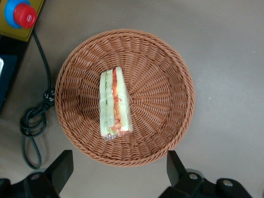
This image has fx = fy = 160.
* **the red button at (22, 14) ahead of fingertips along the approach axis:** 15.6 centimetres.
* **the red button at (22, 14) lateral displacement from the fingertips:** Left by 18.5 centimetres.
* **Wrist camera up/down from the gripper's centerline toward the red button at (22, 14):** Up.
